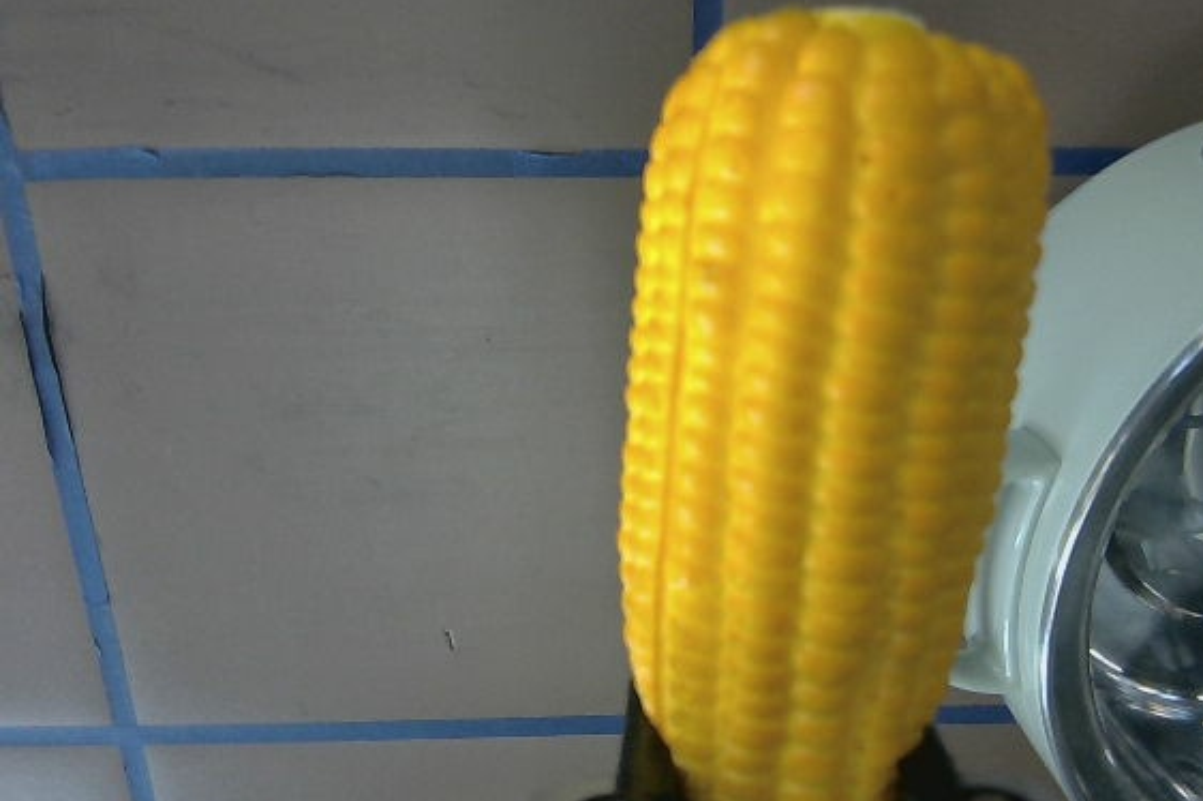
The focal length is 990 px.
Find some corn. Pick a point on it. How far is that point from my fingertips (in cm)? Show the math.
Where the fingertips would meet: at (767, 731), depth: about 16.0 cm
Corn: at (844, 180), depth: about 10.2 cm
Ahead = object depth - fingertip depth = 10.2 - 16.0 = -5.8 cm
Right of the fingertips: about 0.4 cm
Down from the fingertips: about -7.8 cm
Total distance = sqrt(ahead^2 + right^2 + down^2) = sqrt((-5.8)^2 + 0.4^2 + (-7.8)^2) = 9.7 cm
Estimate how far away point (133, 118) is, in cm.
33.4
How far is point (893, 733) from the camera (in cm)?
12.6
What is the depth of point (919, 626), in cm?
12.0
